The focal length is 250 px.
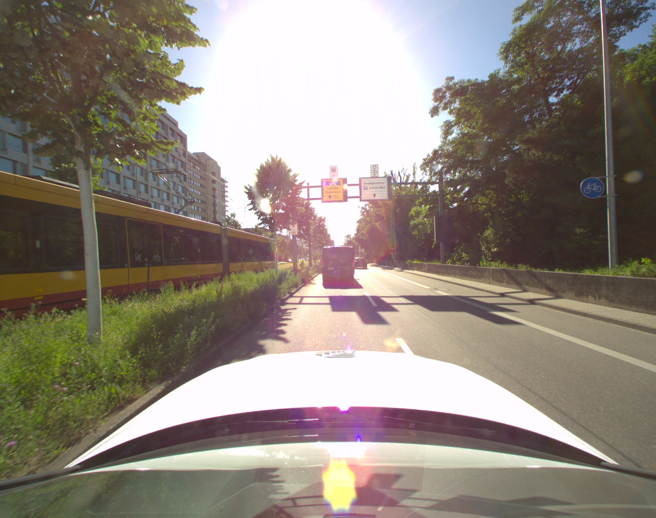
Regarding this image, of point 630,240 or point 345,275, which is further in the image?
point 345,275

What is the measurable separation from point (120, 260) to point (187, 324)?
560 centimetres

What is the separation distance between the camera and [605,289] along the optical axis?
6591 mm

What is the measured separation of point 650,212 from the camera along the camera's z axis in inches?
294

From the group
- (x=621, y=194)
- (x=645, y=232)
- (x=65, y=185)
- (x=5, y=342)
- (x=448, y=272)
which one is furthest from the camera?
(x=448, y=272)

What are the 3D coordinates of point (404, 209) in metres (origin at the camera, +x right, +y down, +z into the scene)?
(9.85, -6.51, 33.84)

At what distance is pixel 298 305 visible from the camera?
7.64 meters

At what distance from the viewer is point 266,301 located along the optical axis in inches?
292

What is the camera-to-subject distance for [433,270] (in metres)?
18.7

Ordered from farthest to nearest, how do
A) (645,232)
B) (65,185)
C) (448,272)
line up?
(448,272), (645,232), (65,185)

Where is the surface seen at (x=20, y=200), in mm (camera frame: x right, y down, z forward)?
(-6676, -1206, 5242)

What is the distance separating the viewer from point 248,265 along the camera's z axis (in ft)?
56.8

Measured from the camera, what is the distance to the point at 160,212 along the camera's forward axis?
9.29 metres

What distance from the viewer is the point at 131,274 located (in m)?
7.83

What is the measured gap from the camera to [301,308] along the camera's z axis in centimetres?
719

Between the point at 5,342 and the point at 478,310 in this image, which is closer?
the point at 5,342

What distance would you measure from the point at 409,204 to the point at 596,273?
101 feet

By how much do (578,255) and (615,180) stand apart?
267cm

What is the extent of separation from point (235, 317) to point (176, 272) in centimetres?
669

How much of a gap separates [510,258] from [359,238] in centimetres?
5266

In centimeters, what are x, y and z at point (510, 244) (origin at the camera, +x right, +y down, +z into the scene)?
(875, -64, 1210)

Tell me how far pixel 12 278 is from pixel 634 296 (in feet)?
45.7

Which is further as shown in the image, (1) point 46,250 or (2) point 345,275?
(2) point 345,275
